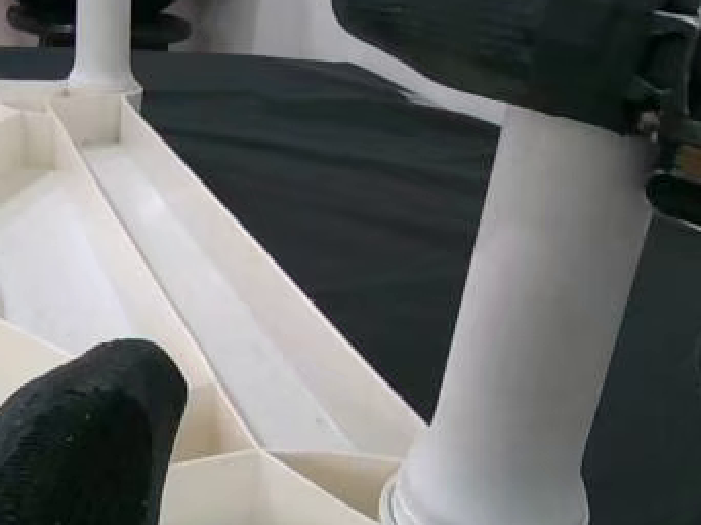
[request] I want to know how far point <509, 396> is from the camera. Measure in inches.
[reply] About 7.7 inches.
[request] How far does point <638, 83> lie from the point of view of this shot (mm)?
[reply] About 147 millimeters.
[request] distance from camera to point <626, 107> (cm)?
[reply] About 15.1 centimeters.
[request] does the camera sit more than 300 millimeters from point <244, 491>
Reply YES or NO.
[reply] NO.
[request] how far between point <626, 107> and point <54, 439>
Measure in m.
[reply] About 0.117 meters.
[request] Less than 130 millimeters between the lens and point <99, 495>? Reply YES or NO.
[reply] YES.
